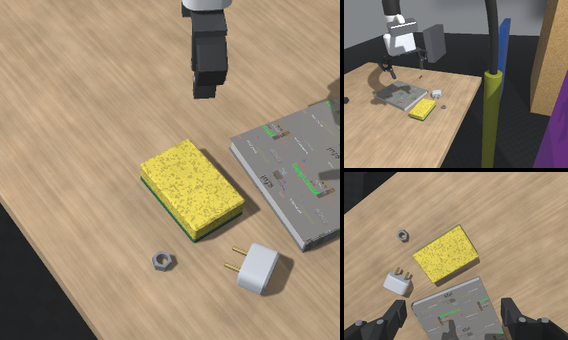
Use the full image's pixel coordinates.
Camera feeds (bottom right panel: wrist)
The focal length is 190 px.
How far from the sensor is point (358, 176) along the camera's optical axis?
3.842ft

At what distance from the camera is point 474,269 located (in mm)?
347

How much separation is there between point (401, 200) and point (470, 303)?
8.50 inches

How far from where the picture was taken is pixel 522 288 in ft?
1.165

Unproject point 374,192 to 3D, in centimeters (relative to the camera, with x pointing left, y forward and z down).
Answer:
(13.4, 31.1, -10.5)

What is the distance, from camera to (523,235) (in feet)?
1.068

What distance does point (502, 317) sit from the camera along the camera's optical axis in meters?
0.157

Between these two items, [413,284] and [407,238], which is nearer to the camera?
[407,238]

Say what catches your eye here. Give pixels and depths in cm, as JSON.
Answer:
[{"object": "sponge", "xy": [445, 254], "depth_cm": 31.3}, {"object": "charger", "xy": [397, 282], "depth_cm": 33.0}, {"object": "book", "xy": [459, 313], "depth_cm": 35.5}, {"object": "nut", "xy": [399, 236], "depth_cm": 32.7}]

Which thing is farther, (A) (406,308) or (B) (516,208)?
(A) (406,308)

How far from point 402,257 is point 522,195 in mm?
230

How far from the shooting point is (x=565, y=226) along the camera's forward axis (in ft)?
1.048

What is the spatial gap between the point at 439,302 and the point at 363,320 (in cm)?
16.9

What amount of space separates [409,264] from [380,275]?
0.060 meters

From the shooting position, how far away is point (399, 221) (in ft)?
1.063

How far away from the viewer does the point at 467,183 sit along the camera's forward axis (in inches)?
11.94

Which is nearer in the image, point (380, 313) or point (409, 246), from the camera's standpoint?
point (409, 246)

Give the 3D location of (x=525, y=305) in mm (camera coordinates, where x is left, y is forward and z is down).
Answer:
(-134, 366, 96)
